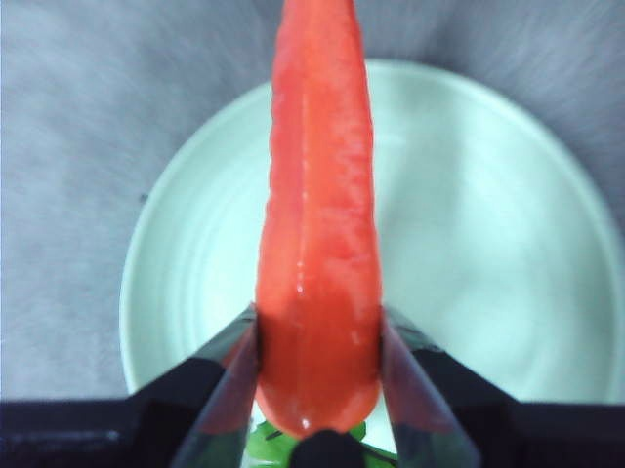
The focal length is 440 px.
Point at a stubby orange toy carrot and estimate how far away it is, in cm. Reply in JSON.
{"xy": [317, 288], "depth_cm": 10.9}
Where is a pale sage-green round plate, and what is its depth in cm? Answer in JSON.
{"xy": [500, 248], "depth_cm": 18.0}
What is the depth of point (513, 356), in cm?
17.2
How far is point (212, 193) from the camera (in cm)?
22.2
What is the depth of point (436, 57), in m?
0.203
